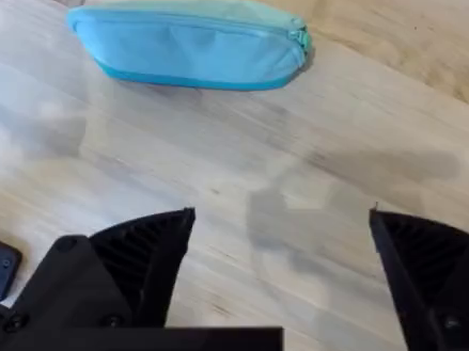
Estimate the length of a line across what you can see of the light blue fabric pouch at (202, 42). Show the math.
Real size ≈ 22.3 cm
Opposite edges: (79, 37), (310, 47)
Size in pixels = √((310 − 79)² + (47 − 37)²) = 231 px
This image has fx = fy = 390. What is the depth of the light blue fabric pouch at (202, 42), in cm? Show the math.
Distance from the camera = focal length × real size / size in pixels = 390 × 22.3 / 231 = 37.6 cm
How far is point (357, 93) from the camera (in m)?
0.440
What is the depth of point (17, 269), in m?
0.473
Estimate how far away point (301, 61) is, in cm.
39.1
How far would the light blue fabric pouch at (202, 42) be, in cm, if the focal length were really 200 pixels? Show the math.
Distance from the camera = focal length × real size / size in pixels = 200 × 22.3 / 231 = 19.3 cm
